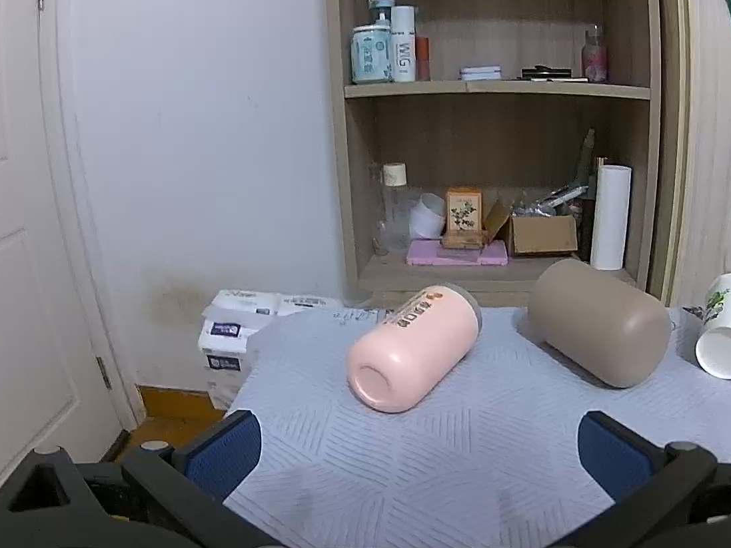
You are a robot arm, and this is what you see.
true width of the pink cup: 6 centimeters.
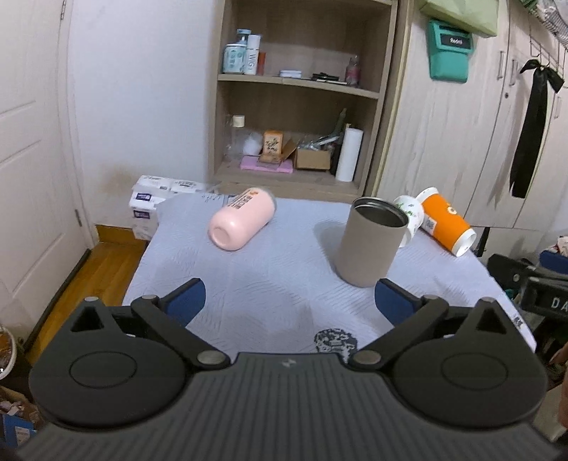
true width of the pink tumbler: 6 centimeters.
